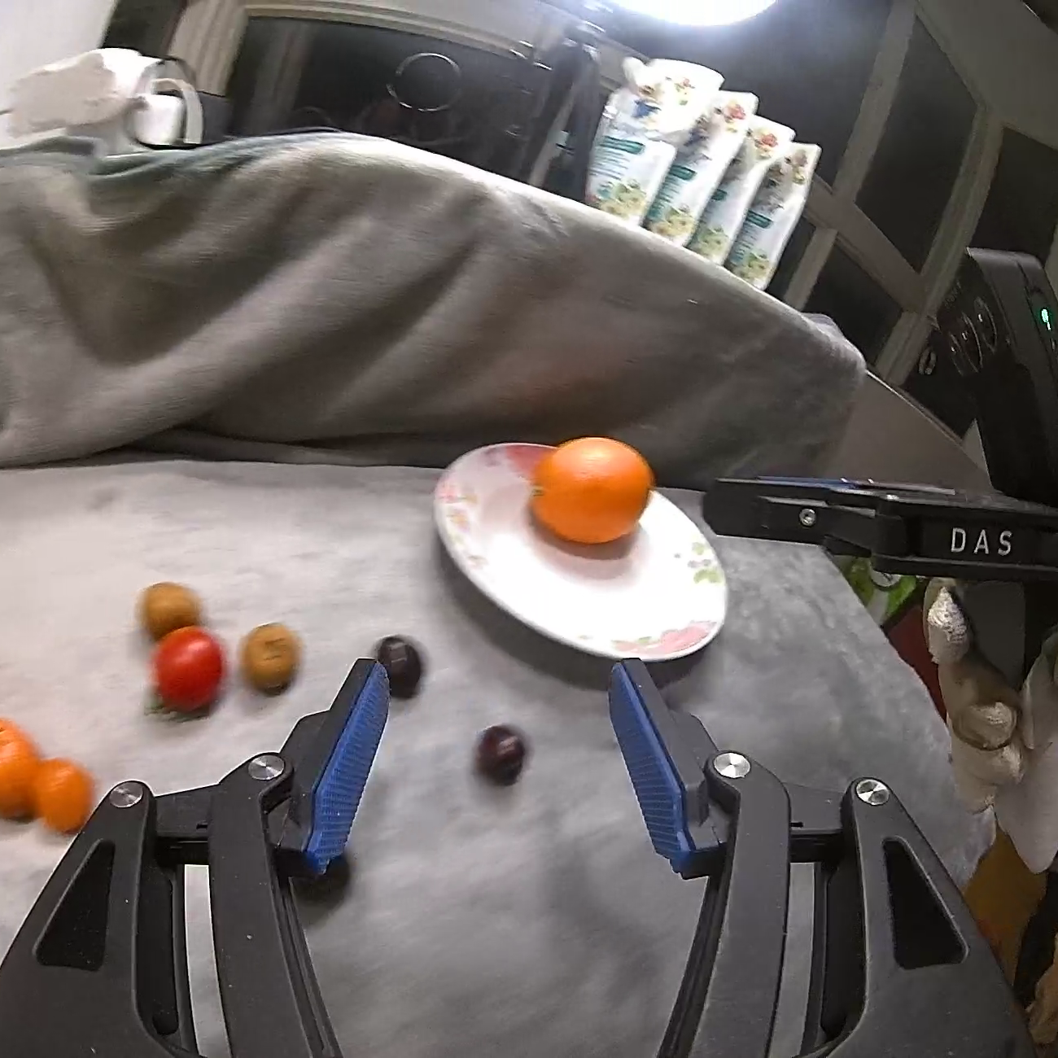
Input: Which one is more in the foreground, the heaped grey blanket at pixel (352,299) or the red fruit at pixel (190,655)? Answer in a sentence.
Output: The red fruit is closer.
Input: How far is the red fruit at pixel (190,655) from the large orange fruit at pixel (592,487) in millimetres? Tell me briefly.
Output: Just about 219 mm.
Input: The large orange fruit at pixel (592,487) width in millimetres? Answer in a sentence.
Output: It's about 69 mm across.
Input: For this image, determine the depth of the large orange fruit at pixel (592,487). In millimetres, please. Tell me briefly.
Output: Somewhere near 279 mm.
